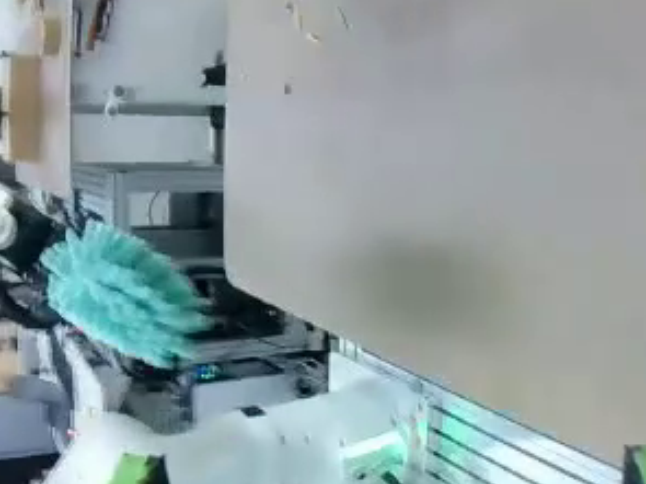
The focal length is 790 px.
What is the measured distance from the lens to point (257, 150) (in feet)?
3.284

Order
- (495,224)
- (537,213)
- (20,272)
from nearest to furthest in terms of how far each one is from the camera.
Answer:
(537,213) → (495,224) → (20,272)

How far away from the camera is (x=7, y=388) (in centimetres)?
296.6

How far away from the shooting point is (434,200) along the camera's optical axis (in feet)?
2.245

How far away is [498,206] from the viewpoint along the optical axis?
0.612 m

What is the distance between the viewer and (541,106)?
0.561 meters

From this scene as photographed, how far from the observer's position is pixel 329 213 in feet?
2.779

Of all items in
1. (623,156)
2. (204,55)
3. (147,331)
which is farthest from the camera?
(204,55)

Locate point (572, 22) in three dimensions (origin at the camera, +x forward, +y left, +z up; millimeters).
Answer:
(527, -175, 156)

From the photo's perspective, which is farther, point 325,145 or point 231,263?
point 231,263

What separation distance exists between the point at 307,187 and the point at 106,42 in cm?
463.9

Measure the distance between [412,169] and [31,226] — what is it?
1.305 feet

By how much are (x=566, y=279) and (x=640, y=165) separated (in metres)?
0.106

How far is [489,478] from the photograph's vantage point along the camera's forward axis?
0.858 m

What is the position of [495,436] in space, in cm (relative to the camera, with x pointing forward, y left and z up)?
(84.6, -19.0, -21.6)

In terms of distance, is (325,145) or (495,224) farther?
(325,145)

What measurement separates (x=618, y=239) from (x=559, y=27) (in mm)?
161

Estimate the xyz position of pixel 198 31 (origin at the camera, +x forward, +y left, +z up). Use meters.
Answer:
(3.540, 0.582, 0.964)

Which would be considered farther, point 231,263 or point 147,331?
point 231,263

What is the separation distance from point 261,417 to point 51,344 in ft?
7.040

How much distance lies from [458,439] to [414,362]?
0.743 ft

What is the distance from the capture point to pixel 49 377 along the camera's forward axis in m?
2.880

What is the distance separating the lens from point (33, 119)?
2.440 m
